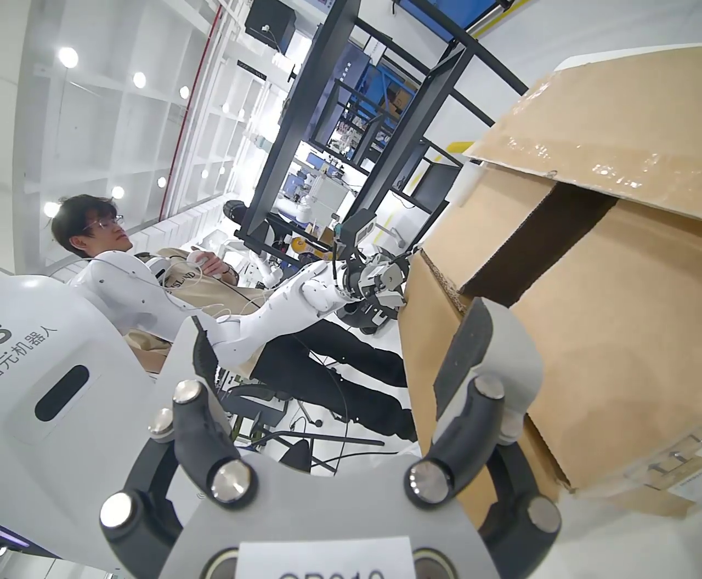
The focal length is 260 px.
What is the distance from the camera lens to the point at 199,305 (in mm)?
838

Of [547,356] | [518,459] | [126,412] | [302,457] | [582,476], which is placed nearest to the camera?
[518,459]

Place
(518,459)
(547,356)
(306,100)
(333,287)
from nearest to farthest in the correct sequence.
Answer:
(518,459) → (547,356) → (333,287) → (306,100)

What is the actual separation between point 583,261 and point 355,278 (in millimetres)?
339

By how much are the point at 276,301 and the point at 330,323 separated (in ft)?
1.480

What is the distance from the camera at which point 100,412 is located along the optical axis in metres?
0.284

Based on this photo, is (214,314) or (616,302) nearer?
(616,302)

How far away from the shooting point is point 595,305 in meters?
0.142

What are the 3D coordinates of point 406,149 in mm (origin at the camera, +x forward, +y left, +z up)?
(735, -166, 376)

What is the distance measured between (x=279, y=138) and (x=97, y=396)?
694 millimetres

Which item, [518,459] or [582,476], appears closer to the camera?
[518,459]

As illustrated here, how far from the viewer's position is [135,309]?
455 millimetres

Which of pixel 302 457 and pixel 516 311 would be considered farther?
pixel 302 457

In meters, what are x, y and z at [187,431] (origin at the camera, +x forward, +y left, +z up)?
(0.068, 0.042, -0.038)

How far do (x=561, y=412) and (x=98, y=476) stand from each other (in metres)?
0.416

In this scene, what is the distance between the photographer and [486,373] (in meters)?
0.076

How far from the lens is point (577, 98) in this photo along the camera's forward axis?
0.202 metres

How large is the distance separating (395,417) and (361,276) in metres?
0.819

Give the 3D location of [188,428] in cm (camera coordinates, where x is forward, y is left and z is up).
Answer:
(6.9, 4.2, -3.8)

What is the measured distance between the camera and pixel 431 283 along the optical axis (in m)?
0.306

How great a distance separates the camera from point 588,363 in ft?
0.434

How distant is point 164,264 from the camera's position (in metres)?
0.848

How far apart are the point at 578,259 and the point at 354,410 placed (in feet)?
3.038
